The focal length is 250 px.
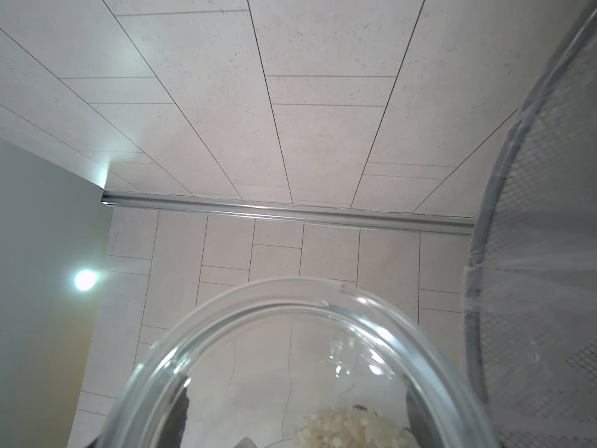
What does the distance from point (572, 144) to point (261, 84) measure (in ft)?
0.815

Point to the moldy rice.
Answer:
[344,426]

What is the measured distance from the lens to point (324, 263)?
1.923 ft

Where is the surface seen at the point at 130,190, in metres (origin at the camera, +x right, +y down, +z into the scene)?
(-0.419, -0.076, 0.617)

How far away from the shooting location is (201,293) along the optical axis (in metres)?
0.600

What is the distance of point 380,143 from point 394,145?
0.020 metres

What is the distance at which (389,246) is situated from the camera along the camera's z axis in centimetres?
57.9

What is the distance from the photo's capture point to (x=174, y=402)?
80 mm

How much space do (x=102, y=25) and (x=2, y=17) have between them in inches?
3.59

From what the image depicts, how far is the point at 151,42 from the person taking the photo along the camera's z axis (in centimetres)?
23.8

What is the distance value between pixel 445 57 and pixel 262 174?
318 millimetres

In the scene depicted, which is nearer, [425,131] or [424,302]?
[425,131]

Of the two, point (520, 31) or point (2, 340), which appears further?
point (2, 340)

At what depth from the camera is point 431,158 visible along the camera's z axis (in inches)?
14.70

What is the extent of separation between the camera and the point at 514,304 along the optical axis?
0.152 meters

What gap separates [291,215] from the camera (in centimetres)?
60.0

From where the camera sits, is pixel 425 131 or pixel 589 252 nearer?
pixel 589 252

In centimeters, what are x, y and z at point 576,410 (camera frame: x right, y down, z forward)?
(14.9, 9.3, 13.4)
